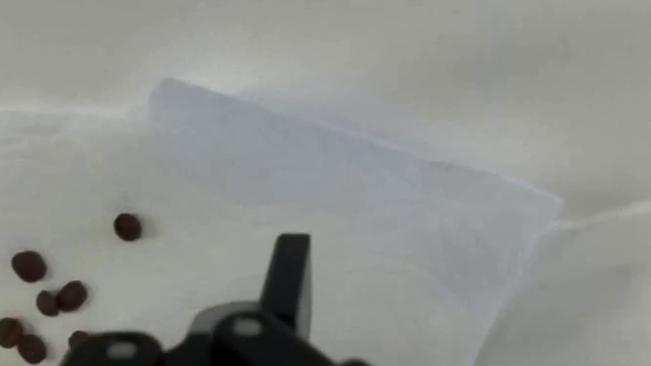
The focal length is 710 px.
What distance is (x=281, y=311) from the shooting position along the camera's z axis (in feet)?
0.411

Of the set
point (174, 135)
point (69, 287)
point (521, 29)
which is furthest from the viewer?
point (69, 287)

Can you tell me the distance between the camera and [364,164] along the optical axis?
195 mm

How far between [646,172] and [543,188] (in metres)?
0.027

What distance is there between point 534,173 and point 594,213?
2.0 cm

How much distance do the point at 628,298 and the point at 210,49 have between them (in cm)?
13.4

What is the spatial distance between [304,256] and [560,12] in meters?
0.089

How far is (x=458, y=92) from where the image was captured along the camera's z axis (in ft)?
0.604

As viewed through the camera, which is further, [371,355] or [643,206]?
[371,355]

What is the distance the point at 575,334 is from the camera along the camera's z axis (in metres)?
0.204

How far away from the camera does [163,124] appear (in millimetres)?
199

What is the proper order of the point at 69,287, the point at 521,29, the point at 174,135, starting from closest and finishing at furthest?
the point at 521,29
the point at 174,135
the point at 69,287

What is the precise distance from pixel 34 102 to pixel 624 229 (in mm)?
166

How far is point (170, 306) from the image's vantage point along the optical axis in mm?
220

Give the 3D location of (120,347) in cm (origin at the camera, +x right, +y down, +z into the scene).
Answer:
(-3.1, 2.5, 10.9)

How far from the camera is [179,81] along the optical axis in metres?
0.194

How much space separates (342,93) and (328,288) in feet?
0.194

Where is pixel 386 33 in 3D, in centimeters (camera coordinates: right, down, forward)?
(1.6, -3.8, 18.1)

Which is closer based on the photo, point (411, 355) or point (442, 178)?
point (442, 178)

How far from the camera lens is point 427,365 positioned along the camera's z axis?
0.215 metres

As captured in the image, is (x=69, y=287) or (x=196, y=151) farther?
(x=69, y=287)

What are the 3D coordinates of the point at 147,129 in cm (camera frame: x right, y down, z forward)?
(-4.9, -1.5, 20.0)

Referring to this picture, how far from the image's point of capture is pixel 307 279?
14.5 centimetres
